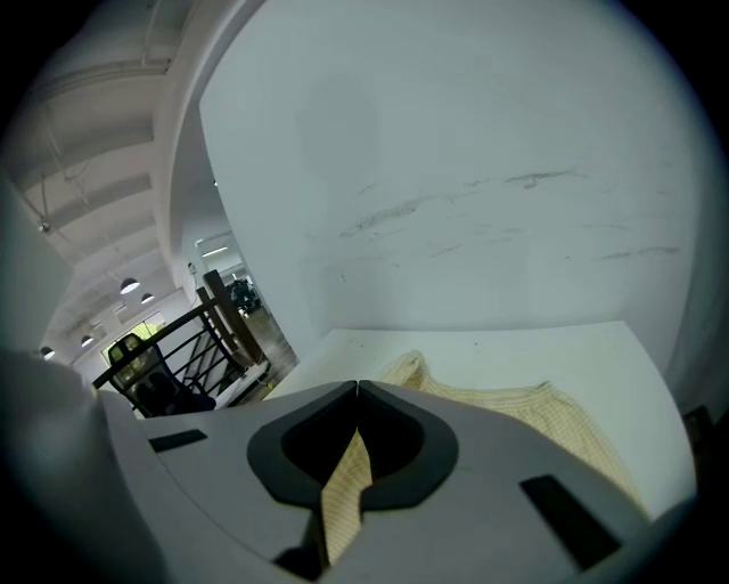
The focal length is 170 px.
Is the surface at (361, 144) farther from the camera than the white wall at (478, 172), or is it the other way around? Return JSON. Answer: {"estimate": "surface at (361, 144)"}
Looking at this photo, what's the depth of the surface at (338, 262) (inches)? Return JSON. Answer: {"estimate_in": 18.5}
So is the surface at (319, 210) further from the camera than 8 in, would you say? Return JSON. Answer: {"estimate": true}
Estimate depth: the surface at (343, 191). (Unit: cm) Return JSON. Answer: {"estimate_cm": 36.9}
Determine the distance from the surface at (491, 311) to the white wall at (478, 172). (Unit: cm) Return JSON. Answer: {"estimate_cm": 27.4}
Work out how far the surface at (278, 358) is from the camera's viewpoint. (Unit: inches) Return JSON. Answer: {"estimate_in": 85.3}
